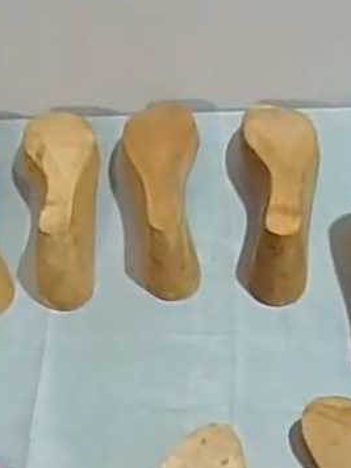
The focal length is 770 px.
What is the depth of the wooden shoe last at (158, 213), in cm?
82.0
